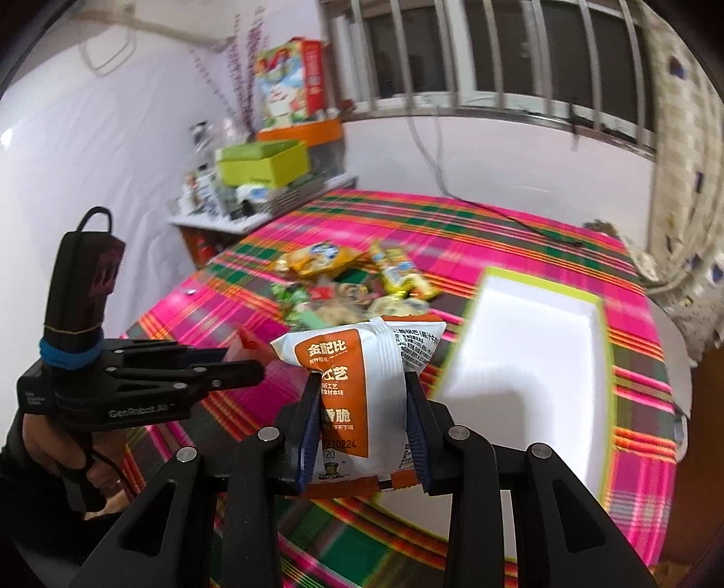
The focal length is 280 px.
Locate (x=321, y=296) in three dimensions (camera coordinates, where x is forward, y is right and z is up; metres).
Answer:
(0.264, -0.038, 0.010)

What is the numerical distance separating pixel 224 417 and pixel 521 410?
10.64 inches

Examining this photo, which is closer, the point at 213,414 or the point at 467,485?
the point at 467,485

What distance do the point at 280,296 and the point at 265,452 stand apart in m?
0.272

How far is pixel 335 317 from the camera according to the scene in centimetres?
24.2

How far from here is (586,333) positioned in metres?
0.236

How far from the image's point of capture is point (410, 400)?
0.098m

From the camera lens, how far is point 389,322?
0.418 feet

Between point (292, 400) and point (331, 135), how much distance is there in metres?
0.868

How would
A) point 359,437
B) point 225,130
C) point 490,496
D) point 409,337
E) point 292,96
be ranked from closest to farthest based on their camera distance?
point 490,496 < point 359,437 < point 409,337 < point 292,96 < point 225,130

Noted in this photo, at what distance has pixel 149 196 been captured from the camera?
901 mm

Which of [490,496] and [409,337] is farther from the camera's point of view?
[409,337]

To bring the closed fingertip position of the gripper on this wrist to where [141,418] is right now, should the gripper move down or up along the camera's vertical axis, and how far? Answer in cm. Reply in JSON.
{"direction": "down", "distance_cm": 1.8}

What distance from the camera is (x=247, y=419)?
22.9cm

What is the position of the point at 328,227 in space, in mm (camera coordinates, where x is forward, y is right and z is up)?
(538, -66, 160)

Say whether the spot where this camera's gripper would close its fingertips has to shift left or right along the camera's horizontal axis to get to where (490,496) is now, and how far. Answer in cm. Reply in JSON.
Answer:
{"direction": "right", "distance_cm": 2.8}

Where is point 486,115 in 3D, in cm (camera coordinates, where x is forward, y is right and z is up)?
(57.8, 34.6, 53.2)

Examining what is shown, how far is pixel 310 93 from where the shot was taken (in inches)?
27.38

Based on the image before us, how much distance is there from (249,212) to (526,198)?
30.82 inches

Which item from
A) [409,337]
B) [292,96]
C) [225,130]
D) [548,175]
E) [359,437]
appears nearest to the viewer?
[359,437]

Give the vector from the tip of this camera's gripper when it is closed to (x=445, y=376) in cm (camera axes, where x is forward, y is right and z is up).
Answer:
(8.4, 6.7, -1.9)

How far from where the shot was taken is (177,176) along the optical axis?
969mm

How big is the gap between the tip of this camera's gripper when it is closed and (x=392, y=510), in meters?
0.110

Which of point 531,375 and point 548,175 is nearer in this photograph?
point 531,375

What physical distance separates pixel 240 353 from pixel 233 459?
5.01 inches

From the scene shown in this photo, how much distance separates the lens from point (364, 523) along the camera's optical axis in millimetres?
151

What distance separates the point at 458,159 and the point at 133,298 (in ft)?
4.680
